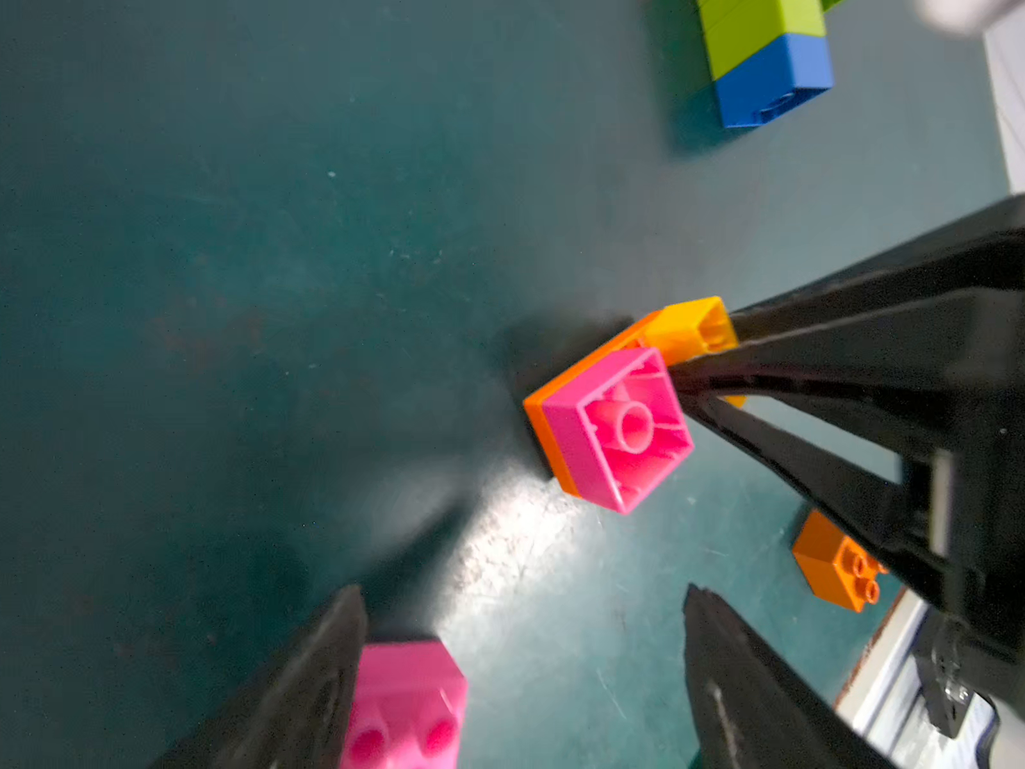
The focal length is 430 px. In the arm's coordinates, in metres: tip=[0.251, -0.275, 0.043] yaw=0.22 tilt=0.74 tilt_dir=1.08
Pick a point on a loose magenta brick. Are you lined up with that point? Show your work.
Loose magenta brick: pixel (405, 705)
Spot straight below the gripper: (474, 571)
Gap right in the picture ~ -0.024 m
Gap up in the picture ~ -0.016 m
Picture right, in the arm's axes = (cos(yaw), sin(yaw)) = (cos(0.22), sin(0.22)) = (0.976, 0.218)
Picture up, in the arm's axes = (-sin(yaw), cos(yaw)) = (-0.218, 0.976)
Move = gap right * picture right + gap up * picture up = -0.024 * (0.976, 0.218) + (-0.016) * (-0.218, 0.976) = (-0.020, -0.021) m
Target = tip + move = (0.251, -0.275) + (-0.020, -0.021) = (0.231, -0.296) m
Length of the move = sqrt((-0.020)**2 + (-0.021)**2) = 0.029 m
Lined up (within 0.02 m)? 0.029 >= 0.02, so no
